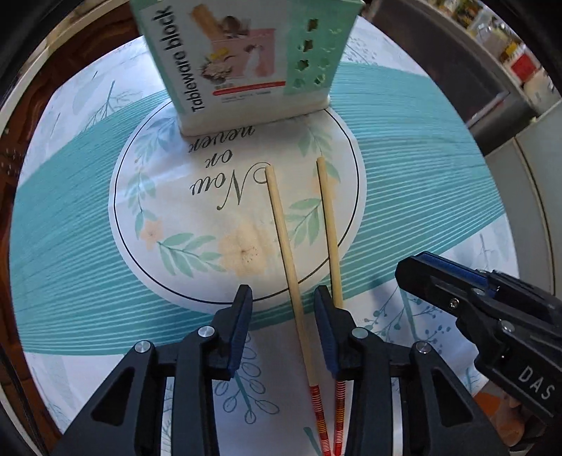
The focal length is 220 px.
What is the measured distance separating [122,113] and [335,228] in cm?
24.3

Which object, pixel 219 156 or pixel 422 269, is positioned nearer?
pixel 422 269

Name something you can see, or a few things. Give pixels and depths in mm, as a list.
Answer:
- chopsticks [296, 308]: 134 mm
- green holder [245, 53]: 92 mm

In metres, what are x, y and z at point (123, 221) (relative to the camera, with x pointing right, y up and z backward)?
(-0.121, 0.013, -0.137)

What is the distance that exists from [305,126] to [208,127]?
8.0cm

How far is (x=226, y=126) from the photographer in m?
0.156

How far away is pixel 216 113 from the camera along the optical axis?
0.139 metres

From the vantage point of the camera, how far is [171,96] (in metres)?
0.116

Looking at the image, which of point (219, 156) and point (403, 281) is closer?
point (403, 281)

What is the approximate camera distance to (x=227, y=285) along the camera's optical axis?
13.5 cm

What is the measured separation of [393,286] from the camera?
0.470 feet

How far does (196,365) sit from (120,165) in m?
0.178

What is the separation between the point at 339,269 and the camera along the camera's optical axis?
0.464ft

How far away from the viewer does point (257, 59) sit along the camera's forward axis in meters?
0.099

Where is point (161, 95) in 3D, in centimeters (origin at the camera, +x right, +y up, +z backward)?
(-12.1, 14.7, -16.3)

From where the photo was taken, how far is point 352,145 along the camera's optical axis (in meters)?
0.164

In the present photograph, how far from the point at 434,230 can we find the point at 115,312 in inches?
10.72

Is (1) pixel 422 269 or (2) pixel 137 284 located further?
(2) pixel 137 284
